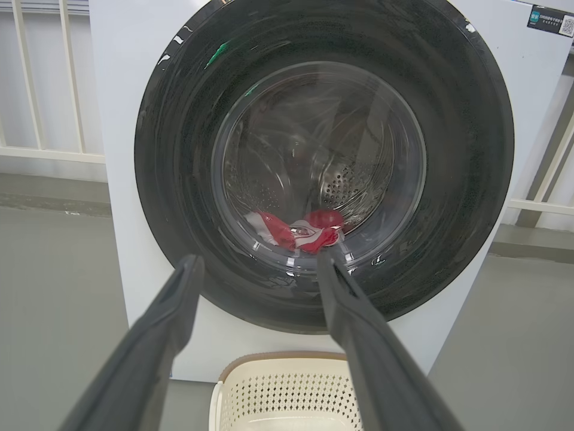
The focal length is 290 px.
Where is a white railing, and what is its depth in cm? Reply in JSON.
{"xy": [81, 154], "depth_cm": 98.9}
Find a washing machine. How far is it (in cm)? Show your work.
Pixel: (320, 123)
Edges: (109, 190), (508, 190)
Apparent size = 508 − 109 = 399 px
True size ≈ 47.8 cm
Depth = focal length × true size / apparent size = 290 × 47.8 / 399 = 34.7 cm
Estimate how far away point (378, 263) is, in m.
0.408
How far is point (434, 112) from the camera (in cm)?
32.2
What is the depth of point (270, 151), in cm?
40.6
